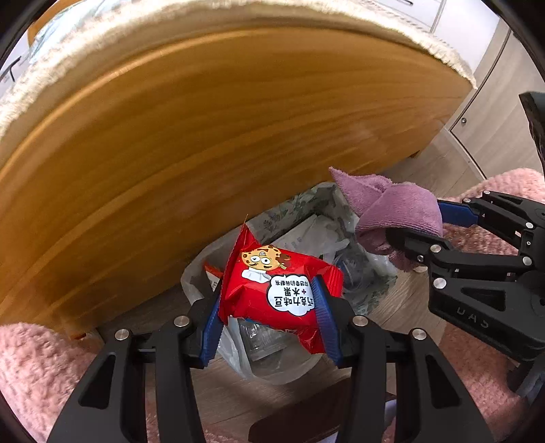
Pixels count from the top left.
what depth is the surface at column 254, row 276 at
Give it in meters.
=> approximately 0.095 meters
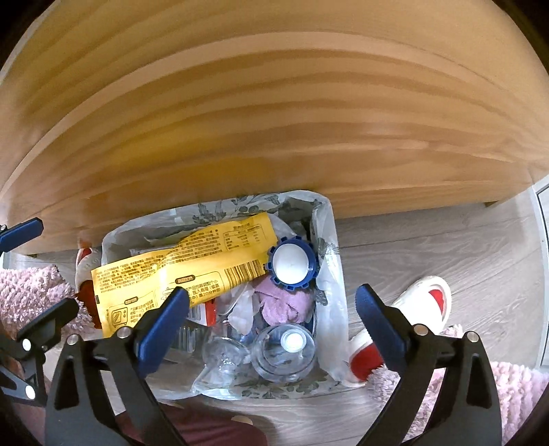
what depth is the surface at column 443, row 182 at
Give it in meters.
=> approximately 0.201 meters
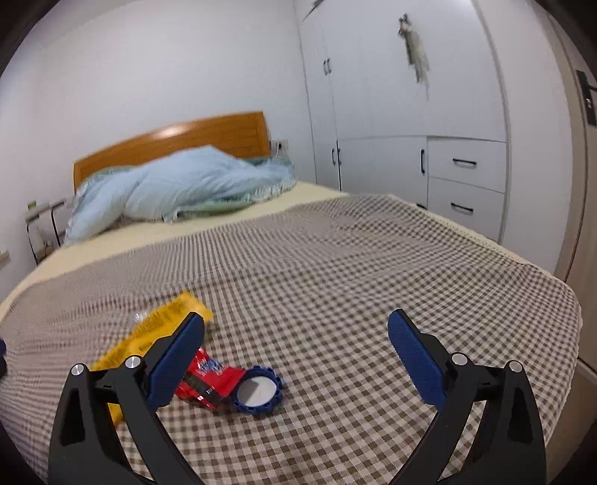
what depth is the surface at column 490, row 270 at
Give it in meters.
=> approximately 0.299 meters
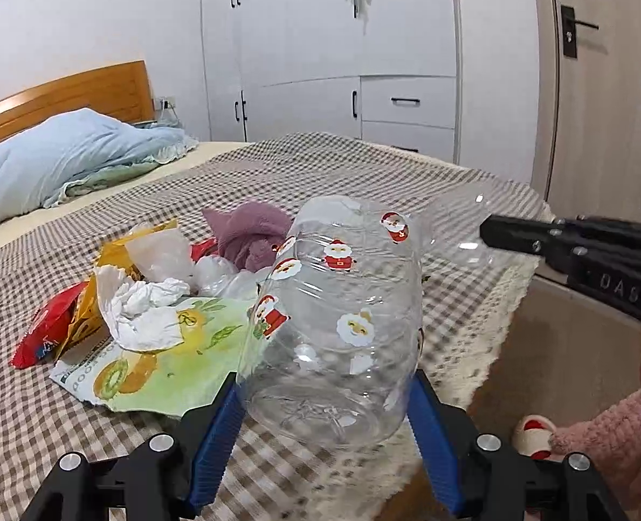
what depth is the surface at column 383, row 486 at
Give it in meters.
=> approximately 0.136 meters
